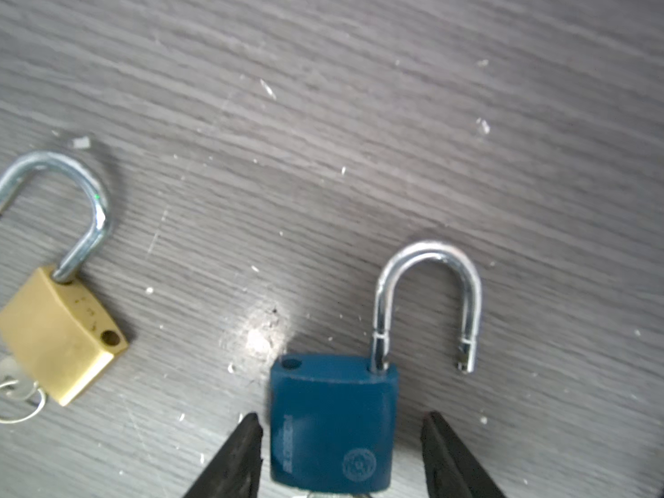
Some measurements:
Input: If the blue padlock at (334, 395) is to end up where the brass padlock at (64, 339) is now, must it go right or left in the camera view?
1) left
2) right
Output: 1
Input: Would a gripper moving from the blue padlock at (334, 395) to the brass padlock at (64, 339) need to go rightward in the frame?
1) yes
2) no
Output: 2
